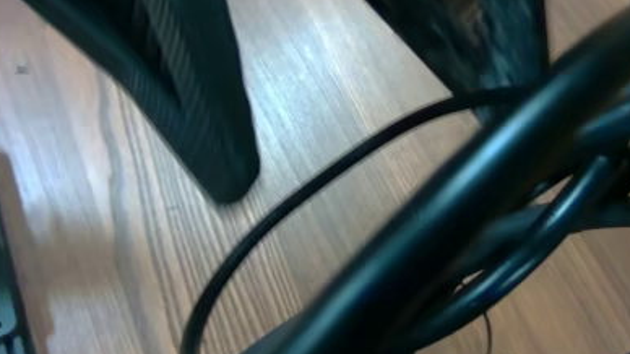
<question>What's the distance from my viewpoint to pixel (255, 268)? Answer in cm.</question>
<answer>It's about 50.4 cm away.</answer>
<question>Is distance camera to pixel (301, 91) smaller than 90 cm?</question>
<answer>Yes.</answer>
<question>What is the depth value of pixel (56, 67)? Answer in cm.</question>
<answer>Roughly 58.0 cm from the viewpoint.</answer>
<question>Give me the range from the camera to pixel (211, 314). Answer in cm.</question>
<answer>About 49.1 cm.</answer>
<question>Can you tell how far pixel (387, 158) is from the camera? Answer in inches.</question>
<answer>About 21.2 in from the camera.</answer>
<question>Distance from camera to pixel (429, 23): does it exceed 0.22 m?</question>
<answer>No.</answer>
